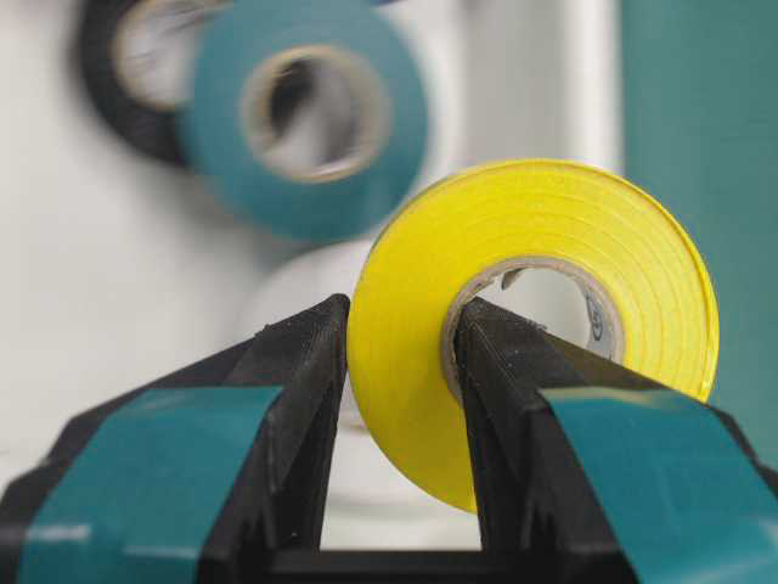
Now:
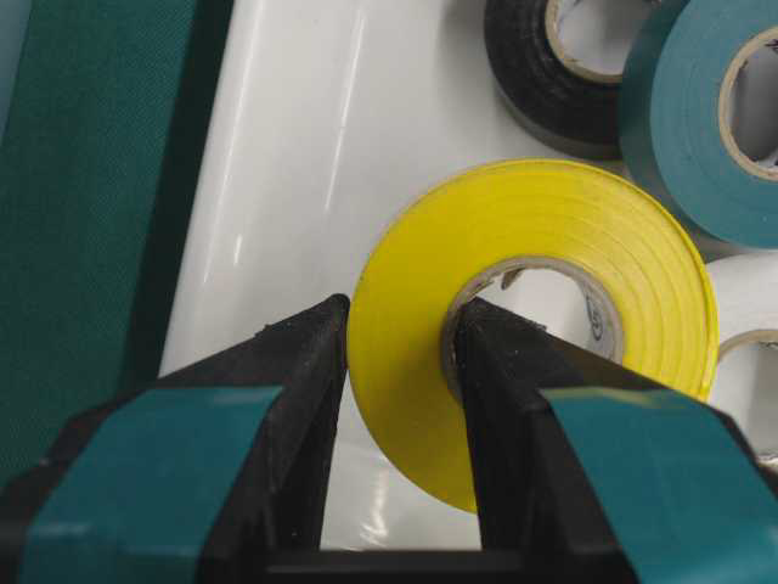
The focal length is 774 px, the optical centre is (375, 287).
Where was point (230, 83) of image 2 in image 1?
out of view
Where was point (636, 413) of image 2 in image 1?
on the gripper
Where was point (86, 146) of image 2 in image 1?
out of view
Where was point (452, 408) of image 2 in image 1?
moved
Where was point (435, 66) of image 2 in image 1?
[59, 107]
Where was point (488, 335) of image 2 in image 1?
on the gripper
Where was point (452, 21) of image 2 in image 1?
[68, 64]
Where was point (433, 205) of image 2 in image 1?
moved
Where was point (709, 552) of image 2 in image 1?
on the gripper
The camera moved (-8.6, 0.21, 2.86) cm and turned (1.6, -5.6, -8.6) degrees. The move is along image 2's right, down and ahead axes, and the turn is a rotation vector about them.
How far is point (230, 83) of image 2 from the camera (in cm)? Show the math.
In image 1: out of view, so can't triangulate
Depth by eye ~ 20.8 cm
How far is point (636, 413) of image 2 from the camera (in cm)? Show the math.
In image 1: it moves with the camera, so can't triangulate
Depth by eye ~ 7.8 cm
